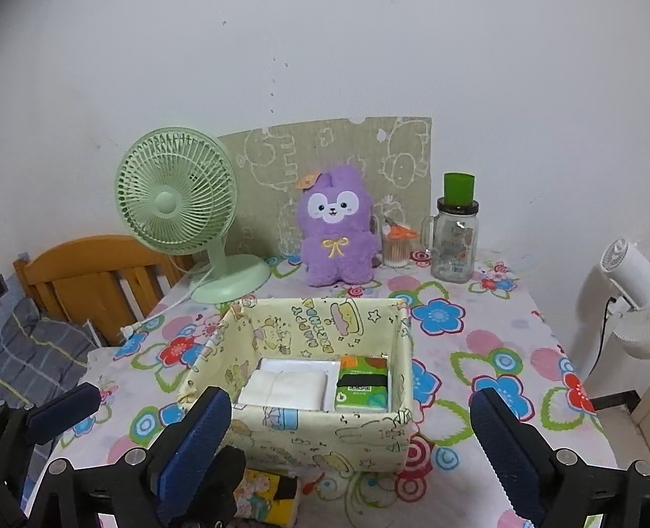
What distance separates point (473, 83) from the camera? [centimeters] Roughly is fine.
48 cm
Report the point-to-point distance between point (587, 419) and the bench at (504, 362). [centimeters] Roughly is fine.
14 cm
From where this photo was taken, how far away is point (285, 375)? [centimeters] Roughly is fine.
34 cm
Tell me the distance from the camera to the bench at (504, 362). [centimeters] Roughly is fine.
34 cm
